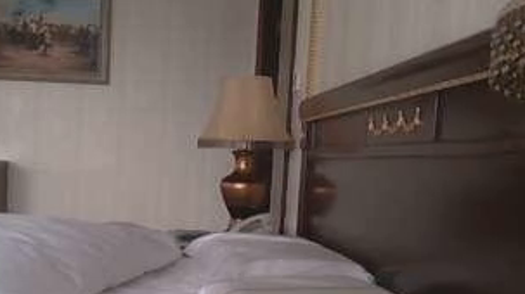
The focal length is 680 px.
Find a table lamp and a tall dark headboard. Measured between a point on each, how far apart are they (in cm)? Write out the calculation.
Table lamp: pixel (243, 123), depth ≈ 299.6 cm
Tall dark headboard: pixel (524, 222), depth ≈ 112.1 cm
Offset in the image plane ≈ 57.3 cm
Depth offset = 299.6 - 112.1 = 187.5 cm
Total distance = √(offset in the image plane² + depth offset²) = √(57.3² + 187.5²) = 196.1 cm
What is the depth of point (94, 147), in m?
4.375
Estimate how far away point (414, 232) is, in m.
1.578
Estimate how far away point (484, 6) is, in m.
1.349
